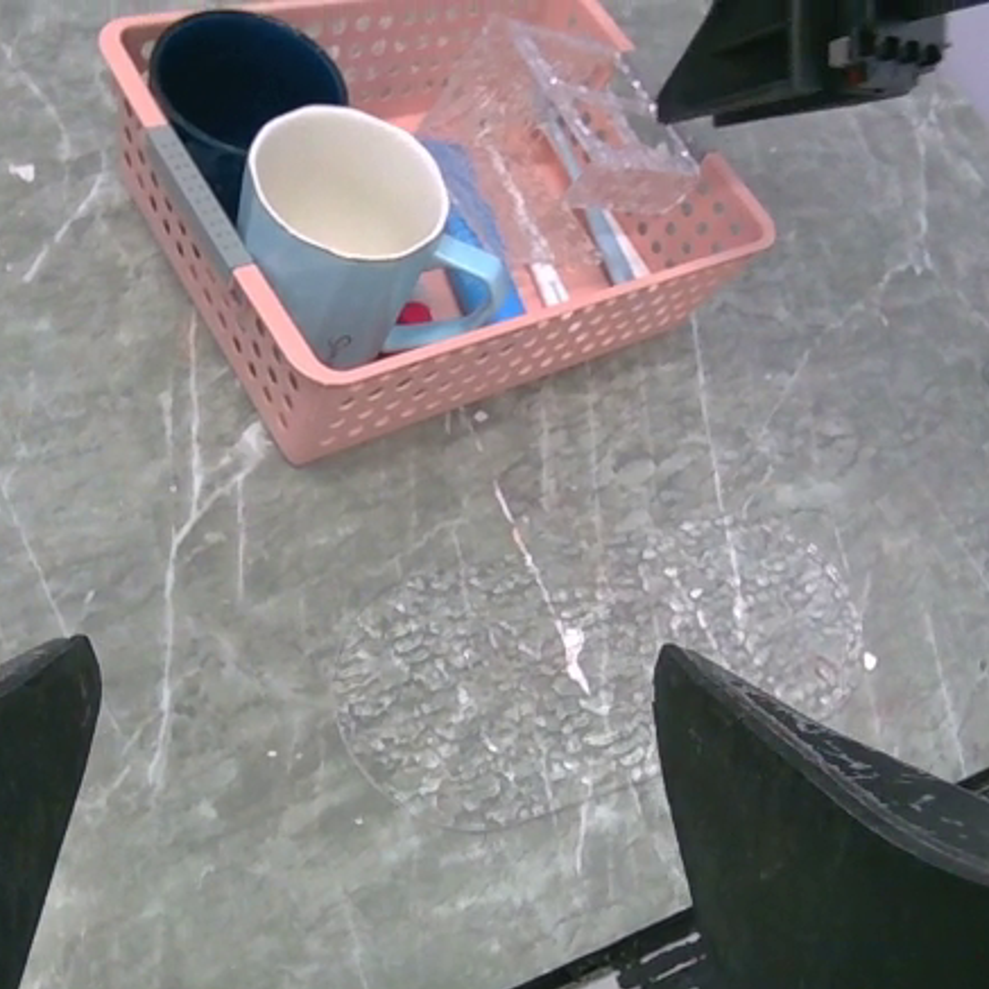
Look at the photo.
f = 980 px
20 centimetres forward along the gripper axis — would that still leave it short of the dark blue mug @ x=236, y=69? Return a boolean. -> true
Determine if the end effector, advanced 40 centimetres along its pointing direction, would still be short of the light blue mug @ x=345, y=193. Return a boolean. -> false
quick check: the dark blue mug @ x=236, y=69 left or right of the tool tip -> left
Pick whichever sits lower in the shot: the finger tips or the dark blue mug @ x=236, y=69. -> the finger tips
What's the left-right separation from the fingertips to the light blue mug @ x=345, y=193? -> left: 2.5 centimetres
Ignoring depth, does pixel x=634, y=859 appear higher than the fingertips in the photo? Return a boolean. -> false
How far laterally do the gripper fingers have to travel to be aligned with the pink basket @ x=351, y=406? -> left: 2.2 centimetres
